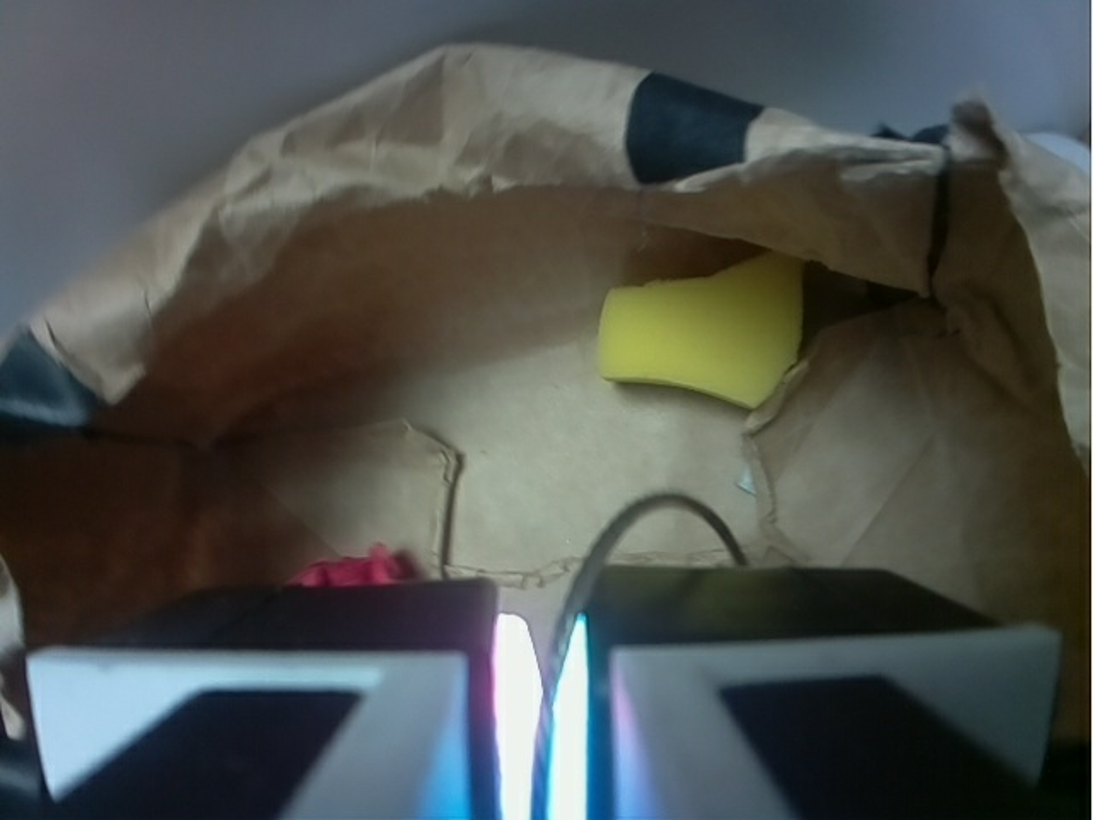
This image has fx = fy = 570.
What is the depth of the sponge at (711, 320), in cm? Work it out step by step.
Physical size ≈ 5.2 cm
Opposite edges: (606, 298), (801, 339)
Size in the image = √((801 − 606)² + (339 − 298)²) = 199 px
Distance = focal length × physical size / size in the image = 570 × 5.2 / 199 = 14.9 cm
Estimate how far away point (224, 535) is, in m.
0.21
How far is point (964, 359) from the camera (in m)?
0.14
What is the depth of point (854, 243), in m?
0.10
